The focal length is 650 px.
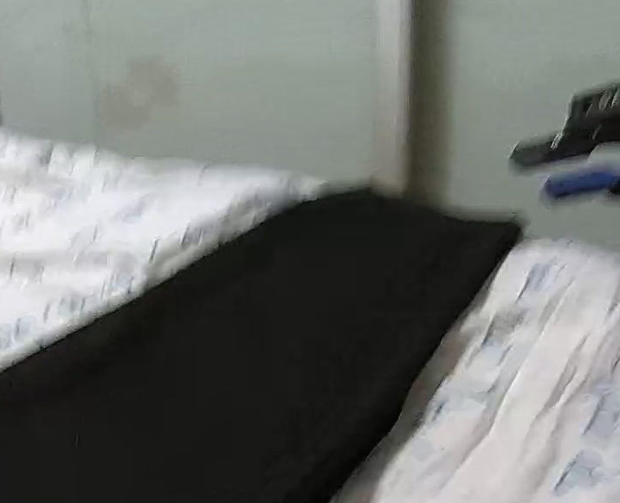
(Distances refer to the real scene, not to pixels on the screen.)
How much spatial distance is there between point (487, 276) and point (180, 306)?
0.532ft

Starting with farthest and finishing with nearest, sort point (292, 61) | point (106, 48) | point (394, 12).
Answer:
1. point (106, 48)
2. point (292, 61)
3. point (394, 12)

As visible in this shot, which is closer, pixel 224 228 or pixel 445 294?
pixel 445 294

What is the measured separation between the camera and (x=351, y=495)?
0.691 ft

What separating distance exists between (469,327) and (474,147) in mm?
402

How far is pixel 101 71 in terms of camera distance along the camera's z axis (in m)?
0.87

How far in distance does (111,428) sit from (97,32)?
0.75 metres

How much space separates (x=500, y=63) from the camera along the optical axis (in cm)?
61.5

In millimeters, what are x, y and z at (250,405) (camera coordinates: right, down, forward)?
(-24, 62, 256)

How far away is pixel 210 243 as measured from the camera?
0.38 metres

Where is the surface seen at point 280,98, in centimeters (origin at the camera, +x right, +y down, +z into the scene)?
(-3.1, -17.8, 73.6)

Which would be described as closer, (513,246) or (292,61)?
(513,246)

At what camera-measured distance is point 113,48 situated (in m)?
0.84

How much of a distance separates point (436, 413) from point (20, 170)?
406 mm

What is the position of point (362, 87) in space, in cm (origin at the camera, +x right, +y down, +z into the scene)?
(5.7, -17.5, 67.6)

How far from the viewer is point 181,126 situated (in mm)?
833

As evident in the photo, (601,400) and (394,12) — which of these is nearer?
(601,400)

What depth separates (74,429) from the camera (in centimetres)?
23.9

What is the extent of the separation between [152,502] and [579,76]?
55.3 centimetres

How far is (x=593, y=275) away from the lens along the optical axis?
1.077ft

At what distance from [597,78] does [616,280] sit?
327 mm

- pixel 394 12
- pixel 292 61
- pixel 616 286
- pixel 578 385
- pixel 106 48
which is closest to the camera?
pixel 578 385

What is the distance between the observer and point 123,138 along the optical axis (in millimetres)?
900
